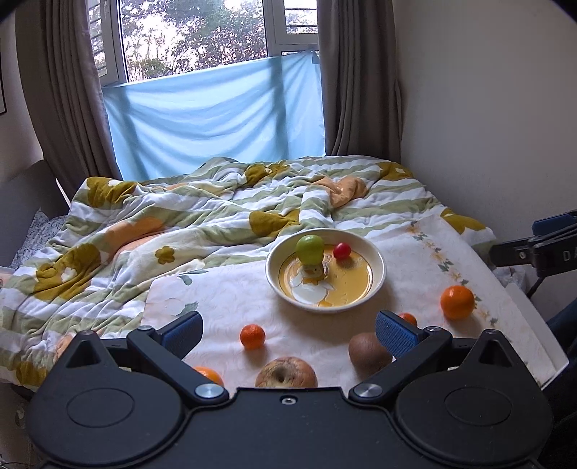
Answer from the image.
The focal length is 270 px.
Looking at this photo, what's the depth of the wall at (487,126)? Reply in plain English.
72.5 cm, roughly.
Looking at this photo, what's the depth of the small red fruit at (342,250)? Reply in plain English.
47.0 cm, roughly.
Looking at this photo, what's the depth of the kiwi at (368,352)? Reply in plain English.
30.1 cm, roughly.
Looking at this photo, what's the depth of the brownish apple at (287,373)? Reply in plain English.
26.9 cm, roughly.
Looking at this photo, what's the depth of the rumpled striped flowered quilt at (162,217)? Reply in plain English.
91.6 cm, roughly.
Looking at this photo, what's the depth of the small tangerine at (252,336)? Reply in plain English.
34.6 cm, roughly.
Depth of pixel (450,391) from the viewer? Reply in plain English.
5.4 cm or so.
